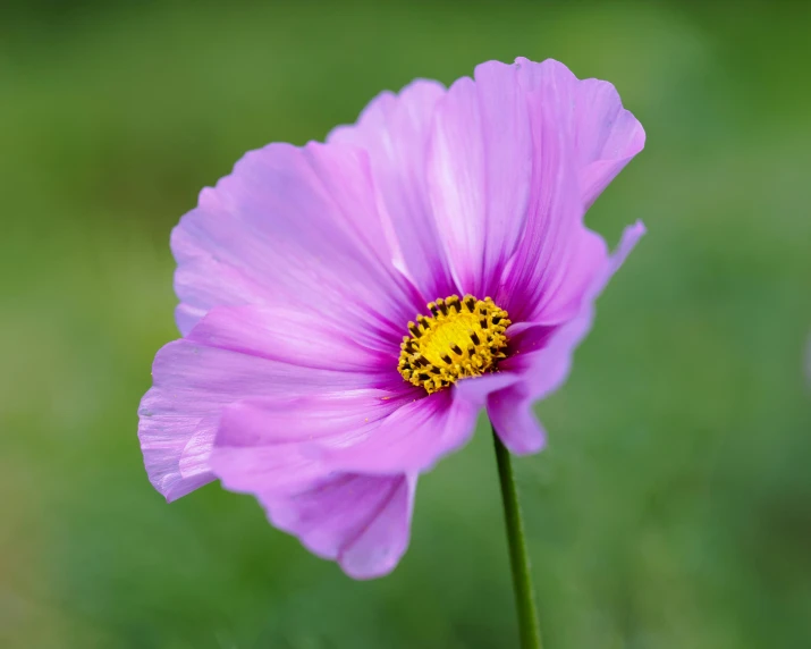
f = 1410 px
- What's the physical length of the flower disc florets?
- 1.4 cm
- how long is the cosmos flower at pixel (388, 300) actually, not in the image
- 6.8 cm
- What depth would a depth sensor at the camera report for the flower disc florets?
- 16.0 cm
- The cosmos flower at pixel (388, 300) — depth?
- 17.1 cm
